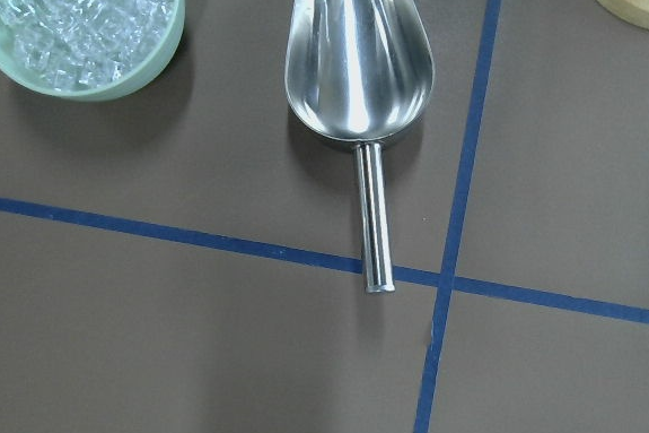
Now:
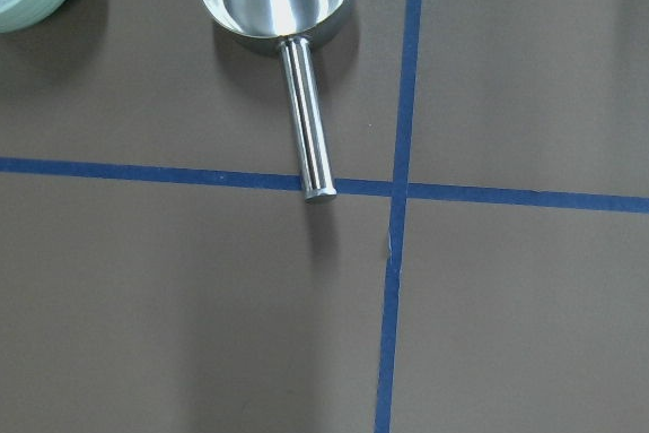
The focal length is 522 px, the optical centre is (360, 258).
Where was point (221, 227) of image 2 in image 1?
[276, 299]
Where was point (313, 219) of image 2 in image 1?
[363, 302]
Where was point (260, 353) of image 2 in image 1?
[299, 422]
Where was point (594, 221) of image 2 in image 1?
[625, 330]
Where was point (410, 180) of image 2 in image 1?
[457, 273]
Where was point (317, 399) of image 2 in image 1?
out of view
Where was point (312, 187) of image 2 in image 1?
[373, 282]
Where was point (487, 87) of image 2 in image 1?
[536, 196]
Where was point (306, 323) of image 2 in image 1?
[346, 398]
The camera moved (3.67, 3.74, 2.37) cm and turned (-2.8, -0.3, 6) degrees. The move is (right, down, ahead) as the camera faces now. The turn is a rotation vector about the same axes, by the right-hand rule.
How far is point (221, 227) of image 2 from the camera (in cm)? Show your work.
Same point in image 1: (276, 299)
Lens distortion: small
Without the rotation = (276, 299) rotated by (2.8, 0.3, -6) degrees = (282, 282)
Shift in x = 282 - 221 = 61 px
Pixels from centre = 282 - 360 = -78 px
Depth = (focal length * move right - pixels from centre * move ahead) / shift = (522 * 3.67 - (-78) * 2.37) / 61 = (1915.74 - (-184.86)) / 61 = 2100.6 / 61 = 34.4 cm
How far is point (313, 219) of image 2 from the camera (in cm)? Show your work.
Same point in image 1: (363, 302)
Lens distortion: small
Without the rotation = (363, 302) rotated by (2.8, 0.3, -6) degrees = (369, 276)
Shift in y = 276 - 219 = 57 px
Pixels from centre = 276 - 258 = 18 px
Depth = (focal length * move down - pixels from centre * move ahead) / shift = (522 * 3.74 - 18 * 2.37) / 57 = (1952.28 - 42.66) / 57 = 1909.62 / 57 = 33.5 cm
